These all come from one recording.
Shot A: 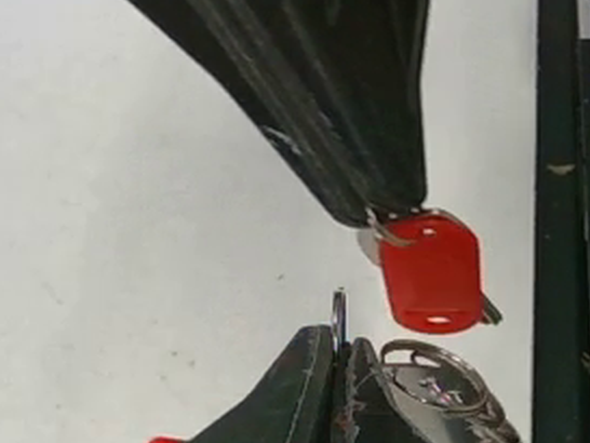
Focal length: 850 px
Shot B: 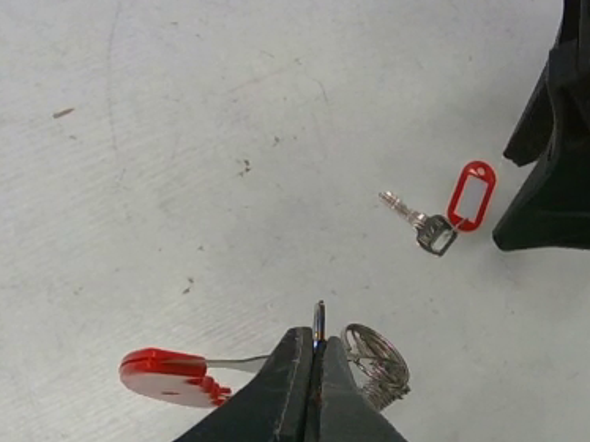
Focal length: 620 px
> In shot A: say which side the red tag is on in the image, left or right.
right
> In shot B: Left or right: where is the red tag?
right
